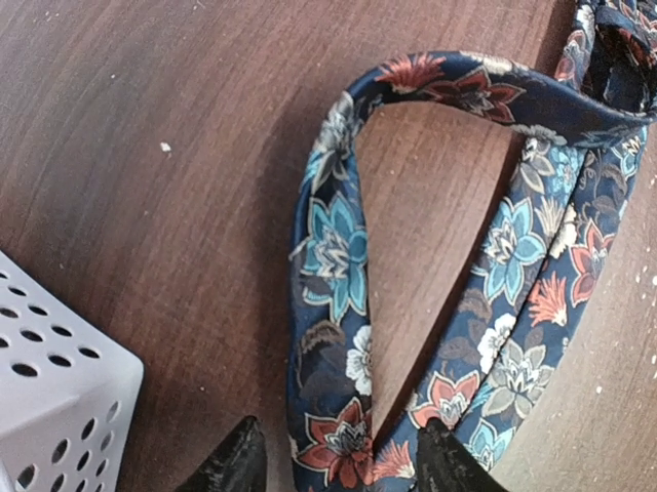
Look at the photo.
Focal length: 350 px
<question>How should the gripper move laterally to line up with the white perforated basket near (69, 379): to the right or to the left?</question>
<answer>Left</answer>
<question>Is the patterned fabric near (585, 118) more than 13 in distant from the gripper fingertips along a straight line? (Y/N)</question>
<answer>N</answer>
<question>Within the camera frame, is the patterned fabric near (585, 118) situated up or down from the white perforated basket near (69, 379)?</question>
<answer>Up</answer>
